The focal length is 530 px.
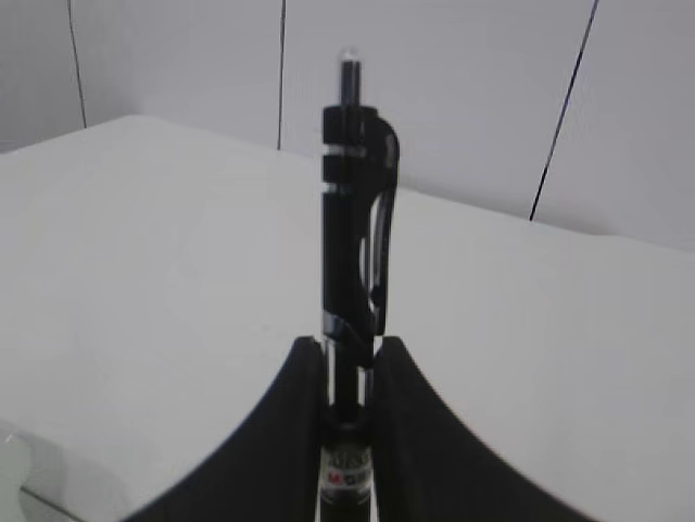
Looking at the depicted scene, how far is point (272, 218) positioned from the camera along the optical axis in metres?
0.659

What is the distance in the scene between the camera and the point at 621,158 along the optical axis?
0.676 metres

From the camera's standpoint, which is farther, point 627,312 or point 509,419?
point 627,312

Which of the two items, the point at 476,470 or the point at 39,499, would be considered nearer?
the point at 476,470

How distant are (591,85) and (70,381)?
2.079 feet

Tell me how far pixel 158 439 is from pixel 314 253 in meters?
0.277

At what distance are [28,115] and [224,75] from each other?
1.611ft

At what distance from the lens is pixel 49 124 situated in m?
1.055

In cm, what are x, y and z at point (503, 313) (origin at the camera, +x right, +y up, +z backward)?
(15.3, -7.4, -53.2)

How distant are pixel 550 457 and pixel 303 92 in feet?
1.984

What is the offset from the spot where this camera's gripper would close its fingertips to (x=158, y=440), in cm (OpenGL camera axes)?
(-12.7, -10.9, -23.9)

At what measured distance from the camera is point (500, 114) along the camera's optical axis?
0.710 metres

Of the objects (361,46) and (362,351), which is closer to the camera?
(362,351)

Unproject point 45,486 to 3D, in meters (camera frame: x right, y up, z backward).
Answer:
(-0.183, -0.149, -0.323)

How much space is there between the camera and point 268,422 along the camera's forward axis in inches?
3.24

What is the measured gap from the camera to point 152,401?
0.388m

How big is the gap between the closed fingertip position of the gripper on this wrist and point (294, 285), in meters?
0.418

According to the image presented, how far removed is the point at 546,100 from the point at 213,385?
0.531m

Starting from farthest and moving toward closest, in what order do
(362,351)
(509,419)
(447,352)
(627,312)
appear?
(627,312) → (447,352) → (509,419) → (362,351)

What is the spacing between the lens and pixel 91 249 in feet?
1.828

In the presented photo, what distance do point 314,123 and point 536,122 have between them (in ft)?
1.064

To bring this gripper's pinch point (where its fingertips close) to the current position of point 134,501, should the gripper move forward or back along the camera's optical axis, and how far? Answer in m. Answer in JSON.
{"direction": "forward", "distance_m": 0.200}

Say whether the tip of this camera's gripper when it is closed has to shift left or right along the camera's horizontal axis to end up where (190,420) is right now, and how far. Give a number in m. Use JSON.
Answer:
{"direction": "left", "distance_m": 0.111}

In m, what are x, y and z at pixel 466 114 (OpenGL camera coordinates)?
(0.159, 0.170, -0.726)

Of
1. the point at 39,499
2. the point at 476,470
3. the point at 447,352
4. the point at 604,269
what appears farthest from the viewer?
the point at 604,269

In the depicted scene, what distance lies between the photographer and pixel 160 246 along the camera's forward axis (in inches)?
22.63

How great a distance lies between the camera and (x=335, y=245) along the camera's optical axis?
107 mm
